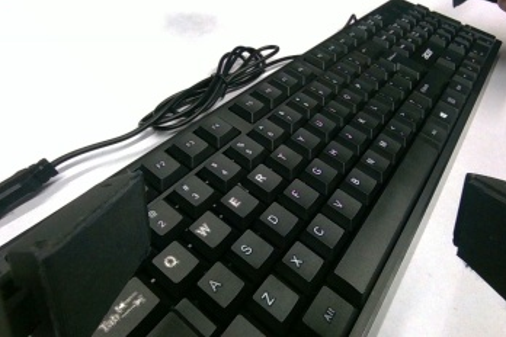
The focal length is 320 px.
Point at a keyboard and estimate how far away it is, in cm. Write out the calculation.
Location: (291, 183)
Edges: (179, 132), (410, 239)
Size in pixels = √((410 - 179)² + (239 - 132)²) = 255 px
Physical size ≈ 12.8 cm
Depth = focal length × physical size / size in pixels = 320 × 12.8 / 255 = 16.1 cm
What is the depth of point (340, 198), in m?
0.154
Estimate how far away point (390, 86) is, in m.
0.231
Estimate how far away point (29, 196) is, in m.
0.153
